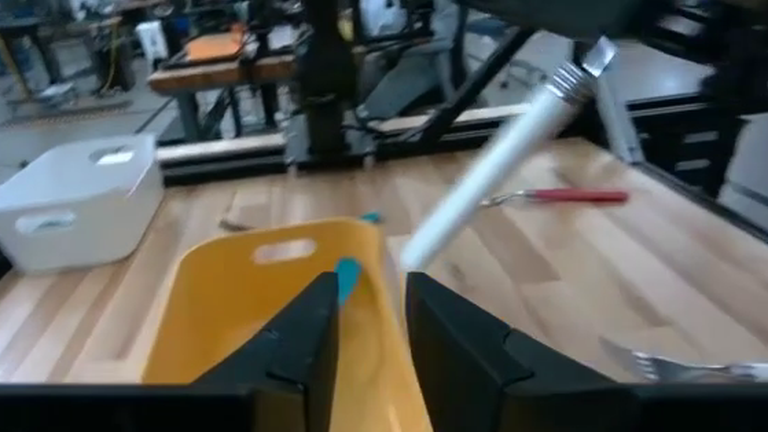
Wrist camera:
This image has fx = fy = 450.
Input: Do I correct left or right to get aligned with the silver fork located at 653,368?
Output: right
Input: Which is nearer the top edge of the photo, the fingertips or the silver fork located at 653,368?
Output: the fingertips
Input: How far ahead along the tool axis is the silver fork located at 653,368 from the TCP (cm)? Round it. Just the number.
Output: 14
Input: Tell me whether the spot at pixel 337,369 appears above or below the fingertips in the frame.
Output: below
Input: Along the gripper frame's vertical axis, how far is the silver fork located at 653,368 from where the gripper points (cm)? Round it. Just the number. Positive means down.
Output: 13
